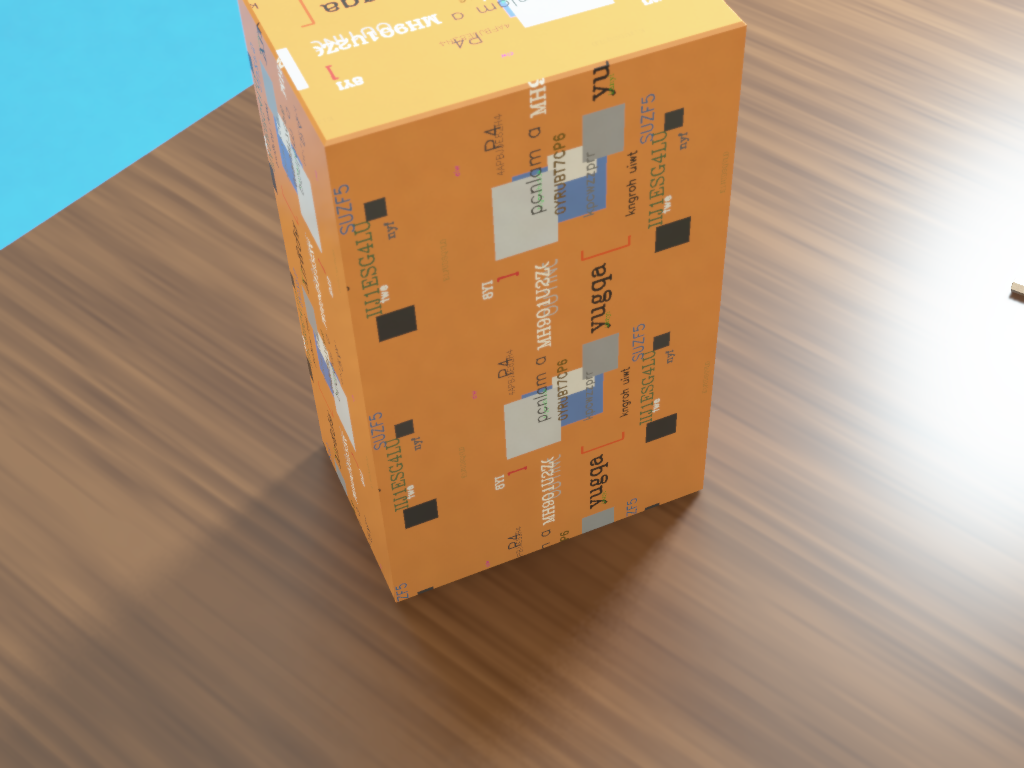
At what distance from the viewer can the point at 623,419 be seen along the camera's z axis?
39.6cm

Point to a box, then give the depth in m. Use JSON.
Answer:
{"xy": [502, 257], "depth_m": 0.337}

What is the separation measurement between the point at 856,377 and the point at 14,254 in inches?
11.14

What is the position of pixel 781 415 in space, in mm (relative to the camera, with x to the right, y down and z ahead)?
(81, 9, 453)

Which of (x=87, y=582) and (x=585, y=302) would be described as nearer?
(x=585, y=302)

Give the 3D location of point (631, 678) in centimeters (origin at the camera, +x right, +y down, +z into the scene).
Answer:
(3.1, 7.7, 39.3)

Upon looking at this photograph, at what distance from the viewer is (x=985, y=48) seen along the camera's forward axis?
0.576 meters

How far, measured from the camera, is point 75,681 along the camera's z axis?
1.307 ft

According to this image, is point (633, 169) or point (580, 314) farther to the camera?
point (580, 314)

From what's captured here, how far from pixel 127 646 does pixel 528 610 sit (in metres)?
0.108

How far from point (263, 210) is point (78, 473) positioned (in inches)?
4.89

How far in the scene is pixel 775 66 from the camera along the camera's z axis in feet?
1.877

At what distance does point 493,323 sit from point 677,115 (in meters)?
0.064

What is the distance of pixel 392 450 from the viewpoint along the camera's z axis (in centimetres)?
36.7

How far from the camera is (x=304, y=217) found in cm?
34.7

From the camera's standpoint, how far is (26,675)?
0.400m

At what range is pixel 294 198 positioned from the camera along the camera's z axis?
1.156 ft

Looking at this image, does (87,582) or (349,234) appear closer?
(349,234)
